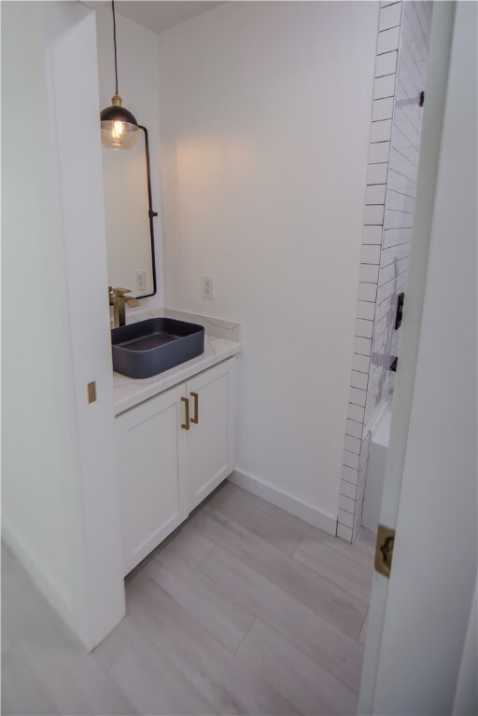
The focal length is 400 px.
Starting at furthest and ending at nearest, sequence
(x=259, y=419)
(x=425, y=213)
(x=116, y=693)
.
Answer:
(x=259, y=419) > (x=116, y=693) > (x=425, y=213)

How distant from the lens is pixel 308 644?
147 centimetres

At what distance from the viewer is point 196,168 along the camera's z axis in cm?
199

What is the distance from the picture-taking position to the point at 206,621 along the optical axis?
1.55 meters

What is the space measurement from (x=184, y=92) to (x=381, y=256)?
4.15 feet

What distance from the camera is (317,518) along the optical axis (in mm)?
2018

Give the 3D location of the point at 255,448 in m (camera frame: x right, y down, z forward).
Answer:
(0.09, 0.50, 2.20)

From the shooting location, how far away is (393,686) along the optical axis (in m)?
0.58

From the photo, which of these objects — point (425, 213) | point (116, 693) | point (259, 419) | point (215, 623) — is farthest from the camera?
point (259, 419)

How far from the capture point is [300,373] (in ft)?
6.26

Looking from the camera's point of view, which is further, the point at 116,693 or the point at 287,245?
the point at 287,245

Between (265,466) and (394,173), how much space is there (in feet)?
4.98

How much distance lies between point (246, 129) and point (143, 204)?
0.65m

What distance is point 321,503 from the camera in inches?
78.5

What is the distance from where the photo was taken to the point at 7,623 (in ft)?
4.97

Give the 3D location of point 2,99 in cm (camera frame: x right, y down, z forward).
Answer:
(-67, -73, 114)

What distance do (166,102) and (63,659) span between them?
95.8 inches

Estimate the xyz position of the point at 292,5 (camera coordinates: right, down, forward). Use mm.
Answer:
(207, -1363, 1545)

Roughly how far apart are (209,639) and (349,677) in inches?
19.7

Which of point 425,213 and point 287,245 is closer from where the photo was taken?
point 425,213

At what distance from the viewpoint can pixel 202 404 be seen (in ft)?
6.16

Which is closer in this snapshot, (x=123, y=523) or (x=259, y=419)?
(x=123, y=523)

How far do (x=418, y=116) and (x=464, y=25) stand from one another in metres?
1.74
